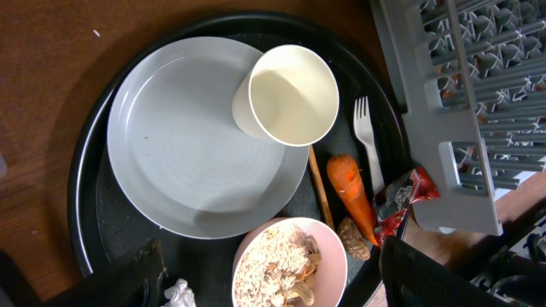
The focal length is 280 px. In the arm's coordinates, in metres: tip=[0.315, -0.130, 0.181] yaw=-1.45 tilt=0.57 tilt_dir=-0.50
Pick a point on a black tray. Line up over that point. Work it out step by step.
Black tray: pixel (111, 228)
Where the gripper would land: (205, 187)
Gap right in the image ≈ -0.082 m
Gap up in the image ≈ -0.034 m
Image right, in the arm's axes = (cos(yaw), sin(yaw)) = (cos(-1.45), sin(-1.45)) = (0.121, -0.993)
Image up, in the arm's axes = (-sin(yaw), cos(yaw)) = (0.993, 0.121)
Move = gap right * image right + gap up * image up = -0.082 * (0.121, -0.993) + (-0.034) * (0.993, 0.121) = (-0.044, 0.077) m
New position = tip + move = (0.315, -0.130) + (-0.044, 0.077) = (0.271, -0.053) m
Length of the move = sqrt((-0.044)^2 + 0.077^2) = 0.089 m
Lined up to begin with (within 0.02 m)? 0.089 >= 0.02, so no
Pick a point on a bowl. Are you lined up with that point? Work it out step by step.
Bowl: pixel (330, 275)
Where the gripper would land: (205, 187)
Gap right in the image ≈ 0.127 m
Gap up in the image ≈ -0.095 m
Image right, in the arm's axes = (cos(yaw), sin(yaw)) = (cos(-1.45), sin(-1.45)) = (0.121, -0.993)
Image up, in the arm's axes = (-sin(yaw), cos(yaw)) = (0.993, 0.121)
Move = gap right * image right + gap up * image up = 0.127 * (0.121, -0.993) + (-0.095) * (0.993, 0.121) = (-0.079, -0.138) m
New position = tip + move = (0.315, -0.130) + (-0.079, -0.138) = (0.236, -0.268) m
Length of the move = sqrt((-0.079)^2 + (-0.138)^2) = 0.159 m
Lined up (within 0.02 m)? 0.159 >= 0.02, so no
